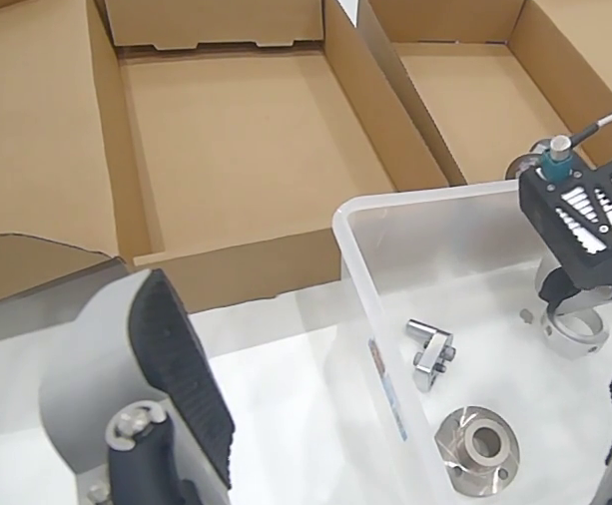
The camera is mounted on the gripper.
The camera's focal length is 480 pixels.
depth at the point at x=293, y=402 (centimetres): 31.1
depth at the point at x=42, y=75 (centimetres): 38.7
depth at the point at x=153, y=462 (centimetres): 8.1
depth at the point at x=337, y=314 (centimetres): 35.0
